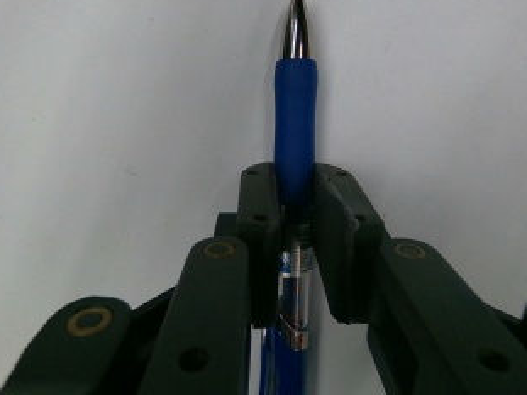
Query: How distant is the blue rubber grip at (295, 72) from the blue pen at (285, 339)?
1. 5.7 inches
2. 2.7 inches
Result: 2. 2.7 inches
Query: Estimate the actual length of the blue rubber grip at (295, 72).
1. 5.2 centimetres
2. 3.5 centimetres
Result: 2. 3.5 centimetres
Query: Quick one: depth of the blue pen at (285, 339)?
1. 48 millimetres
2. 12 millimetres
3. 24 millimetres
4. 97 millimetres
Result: 4. 97 millimetres
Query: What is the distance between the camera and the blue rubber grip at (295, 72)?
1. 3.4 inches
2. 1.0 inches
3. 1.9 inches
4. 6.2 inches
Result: 1. 3.4 inches
